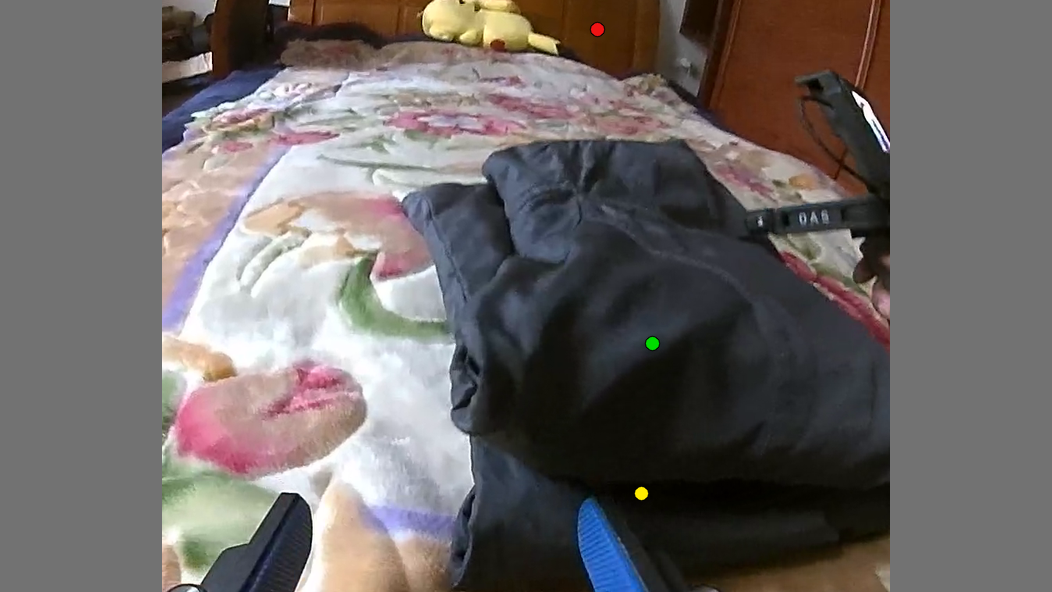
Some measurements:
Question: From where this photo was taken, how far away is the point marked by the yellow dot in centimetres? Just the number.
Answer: 13.1

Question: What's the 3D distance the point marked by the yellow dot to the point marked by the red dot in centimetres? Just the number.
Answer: 193.7

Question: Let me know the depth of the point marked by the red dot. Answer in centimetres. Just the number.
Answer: 168.8

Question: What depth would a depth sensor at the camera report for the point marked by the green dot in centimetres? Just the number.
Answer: 11.4

